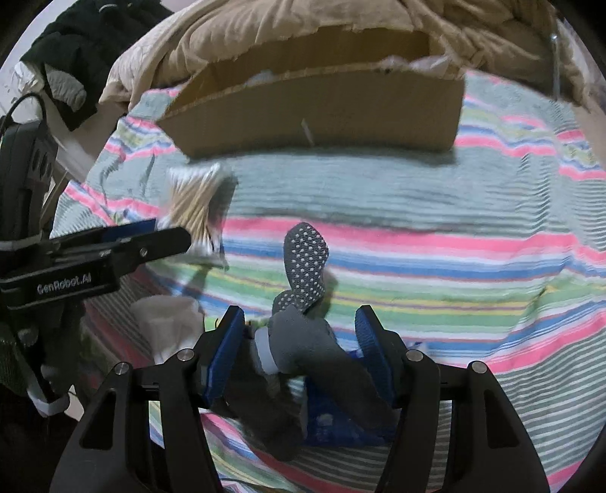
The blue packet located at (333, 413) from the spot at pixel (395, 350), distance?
around 2.2 inches
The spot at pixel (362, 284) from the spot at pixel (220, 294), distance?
around 4.0 inches
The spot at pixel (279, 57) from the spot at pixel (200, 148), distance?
around 5.2 inches
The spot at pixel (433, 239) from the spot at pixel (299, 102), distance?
around 4.8 inches
